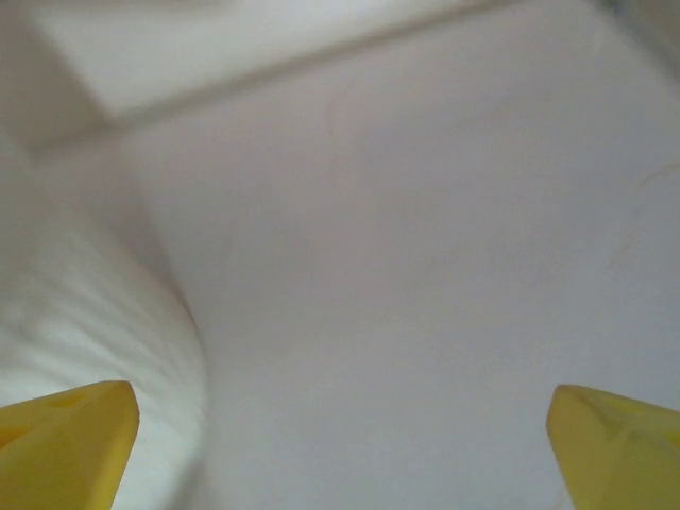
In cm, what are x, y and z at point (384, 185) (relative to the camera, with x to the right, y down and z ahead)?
(3.3, -5.0, 30.3)

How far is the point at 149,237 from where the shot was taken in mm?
321

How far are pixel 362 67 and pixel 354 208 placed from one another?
6.18 inches

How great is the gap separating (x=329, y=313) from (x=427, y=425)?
3.32 inches

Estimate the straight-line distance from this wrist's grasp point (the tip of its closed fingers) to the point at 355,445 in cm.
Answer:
13.8

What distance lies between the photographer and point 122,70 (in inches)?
15.65

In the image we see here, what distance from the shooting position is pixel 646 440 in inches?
2.65

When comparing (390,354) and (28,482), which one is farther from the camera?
(390,354)

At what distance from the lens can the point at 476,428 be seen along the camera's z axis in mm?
207

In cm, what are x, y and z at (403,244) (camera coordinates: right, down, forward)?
(4.2, -0.7, 27.2)

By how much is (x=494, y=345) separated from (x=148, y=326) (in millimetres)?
179

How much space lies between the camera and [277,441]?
22.5cm

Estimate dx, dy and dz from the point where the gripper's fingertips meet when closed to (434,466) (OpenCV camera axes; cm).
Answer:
(4.6, 7.0, 10.9)

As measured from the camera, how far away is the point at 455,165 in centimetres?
30.0

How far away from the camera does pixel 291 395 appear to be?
23.6 cm

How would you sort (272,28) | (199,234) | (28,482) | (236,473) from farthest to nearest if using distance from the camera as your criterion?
1. (272,28)
2. (199,234)
3. (236,473)
4. (28,482)

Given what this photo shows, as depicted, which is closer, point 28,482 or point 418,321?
point 28,482

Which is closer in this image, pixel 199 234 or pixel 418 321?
pixel 418 321

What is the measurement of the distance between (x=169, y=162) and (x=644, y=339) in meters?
0.359

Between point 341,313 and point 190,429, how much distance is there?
10.4 centimetres

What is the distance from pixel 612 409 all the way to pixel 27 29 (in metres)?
0.483

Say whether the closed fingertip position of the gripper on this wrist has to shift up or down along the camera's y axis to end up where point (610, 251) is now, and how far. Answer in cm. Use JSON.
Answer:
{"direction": "up", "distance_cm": 3.6}

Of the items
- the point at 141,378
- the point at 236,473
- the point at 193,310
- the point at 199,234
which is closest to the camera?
the point at 141,378

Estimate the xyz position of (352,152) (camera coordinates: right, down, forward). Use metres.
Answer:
(0.011, -0.080, 0.325)

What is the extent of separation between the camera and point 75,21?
0.362m

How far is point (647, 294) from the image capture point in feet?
0.726

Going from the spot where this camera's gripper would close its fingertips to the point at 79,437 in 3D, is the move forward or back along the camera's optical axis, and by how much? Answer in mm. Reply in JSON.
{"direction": "back", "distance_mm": 19}
